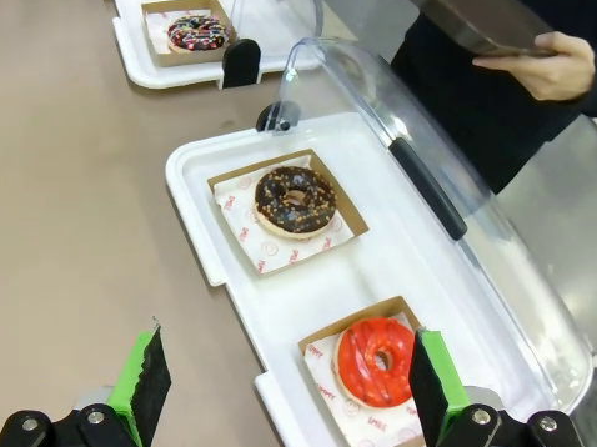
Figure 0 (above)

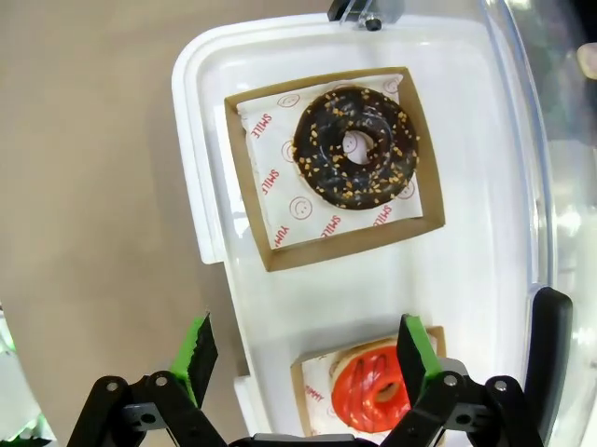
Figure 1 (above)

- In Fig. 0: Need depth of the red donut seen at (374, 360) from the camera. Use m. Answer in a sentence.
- That's 0.418 metres.
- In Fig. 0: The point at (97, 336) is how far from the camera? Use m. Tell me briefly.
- About 0.403 metres.
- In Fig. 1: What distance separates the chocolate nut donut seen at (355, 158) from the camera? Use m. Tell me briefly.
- Looks like 0.246 metres.
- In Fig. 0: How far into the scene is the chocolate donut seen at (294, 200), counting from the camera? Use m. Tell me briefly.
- Depth: 0.504 metres.
